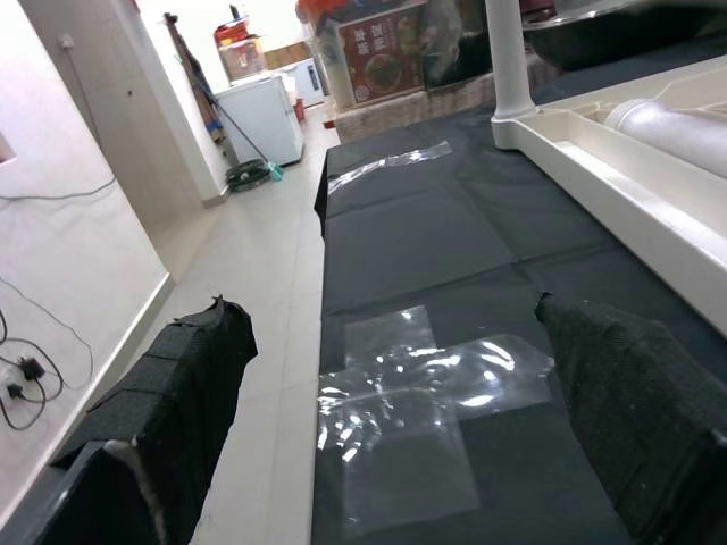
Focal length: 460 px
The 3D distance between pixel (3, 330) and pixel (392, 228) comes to 136 cm.
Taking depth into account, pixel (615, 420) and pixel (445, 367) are 18 cm apart.
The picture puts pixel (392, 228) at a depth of 43 cm.
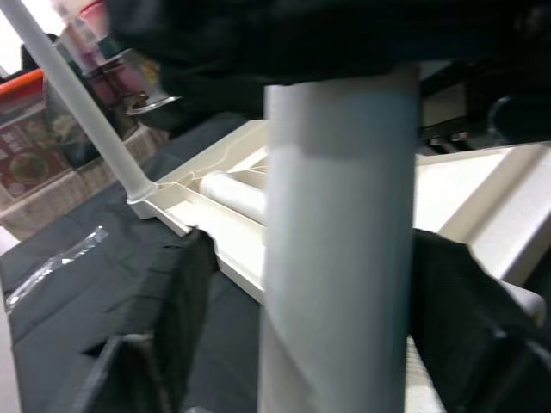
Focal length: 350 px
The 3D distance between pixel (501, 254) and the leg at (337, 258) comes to 22 cm.
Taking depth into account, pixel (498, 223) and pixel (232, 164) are 38 cm apart.
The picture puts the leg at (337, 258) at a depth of 8 cm.
